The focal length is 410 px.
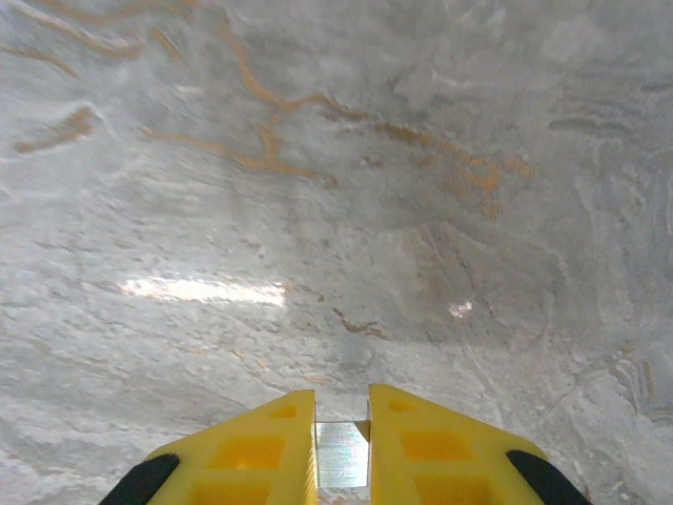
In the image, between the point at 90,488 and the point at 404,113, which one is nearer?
the point at 404,113

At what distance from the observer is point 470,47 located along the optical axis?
86 millimetres

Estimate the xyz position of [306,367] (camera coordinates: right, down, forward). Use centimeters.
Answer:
(-0.9, 3.3, 11.7)

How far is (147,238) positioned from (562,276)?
0.348 ft

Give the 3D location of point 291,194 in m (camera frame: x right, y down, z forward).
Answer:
(-0.011, -0.014, 0.100)

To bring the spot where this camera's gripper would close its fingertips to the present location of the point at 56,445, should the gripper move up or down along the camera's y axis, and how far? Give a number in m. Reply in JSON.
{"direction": "down", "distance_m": 0.029}

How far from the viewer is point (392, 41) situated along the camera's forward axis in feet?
0.284

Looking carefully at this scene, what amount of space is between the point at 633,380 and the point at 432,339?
5.6cm

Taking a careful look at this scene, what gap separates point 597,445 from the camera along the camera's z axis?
0.118 metres

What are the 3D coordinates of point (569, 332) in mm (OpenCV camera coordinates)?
(61, 21, 107)

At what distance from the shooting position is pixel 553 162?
0.303ft

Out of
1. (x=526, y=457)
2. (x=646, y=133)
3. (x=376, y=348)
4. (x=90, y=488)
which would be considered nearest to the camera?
(x=526, y=457)

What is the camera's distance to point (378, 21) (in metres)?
0.085

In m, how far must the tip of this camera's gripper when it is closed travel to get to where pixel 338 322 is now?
0.024

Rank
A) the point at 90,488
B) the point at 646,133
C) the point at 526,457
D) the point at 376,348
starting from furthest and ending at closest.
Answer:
the point at 90,488 > the point at 376,348 > the point at 646,133 > the point at 526,457

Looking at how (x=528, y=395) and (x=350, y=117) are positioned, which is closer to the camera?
(x=350, y=117)

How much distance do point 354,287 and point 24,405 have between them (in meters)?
0.115

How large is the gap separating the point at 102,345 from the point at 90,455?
46 millimetres

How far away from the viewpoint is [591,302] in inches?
4.06

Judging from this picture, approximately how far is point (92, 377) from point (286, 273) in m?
0.072

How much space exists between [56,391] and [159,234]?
0.068 metres

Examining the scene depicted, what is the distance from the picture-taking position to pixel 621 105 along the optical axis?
0.087 metres

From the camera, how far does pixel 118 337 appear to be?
0.390ft

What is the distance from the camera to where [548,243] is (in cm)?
9.9

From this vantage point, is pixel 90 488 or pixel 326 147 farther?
pixel 90 488

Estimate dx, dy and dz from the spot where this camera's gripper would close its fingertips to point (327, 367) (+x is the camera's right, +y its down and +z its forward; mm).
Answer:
(-4, -3, 23)

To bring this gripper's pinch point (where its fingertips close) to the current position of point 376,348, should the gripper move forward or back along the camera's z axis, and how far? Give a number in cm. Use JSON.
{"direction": "forward", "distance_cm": 2.0}
